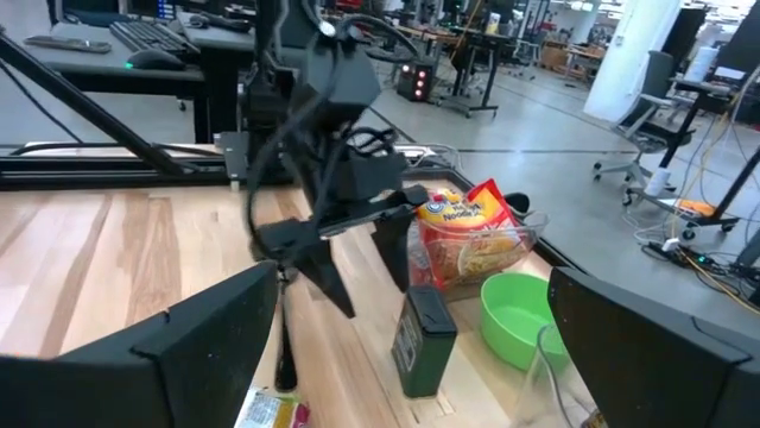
With x right, y down, z forward as the camera axes, give the position of the black lid relative to the gripper's fingertips in cm. Answer: (2.7, 5.1, 22.9)
